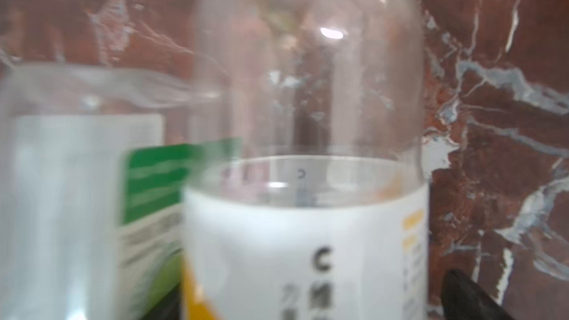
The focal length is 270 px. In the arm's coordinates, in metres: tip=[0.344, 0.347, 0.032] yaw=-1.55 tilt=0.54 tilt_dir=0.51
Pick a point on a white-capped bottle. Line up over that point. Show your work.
White-capped bottle: pixel (67, 196)
Spot straight below the gripper: (333, 254)
Gap right in the image ≈ -0.048 m
Gap up in the image ≈ 0.036 m
Image right, in the arm's axes = (cos(yaw), sin(yaw)) = (cos(-1.55), sin(-1.55)) = (0.021, -1.000)
Image up, in the arm's axes = (-sin(yaw), cos(yaw)) = (1.000, 0.021)
Move = gap right × image right + gap up × image up = -0.048 × (0.021, -1.000) + 0.036 × (1.000, 0.021) = (0.035, 0.049) m
Target = tip + move = (0.344, 0.347) + (0.035, 0.049) = (0.379, 0.396) m
Length of the move = √(0.035² + 0.049²) = 0.060 m
Lined up before moving (within 0.02 m)? 0.060 ≥ 0.02, so no
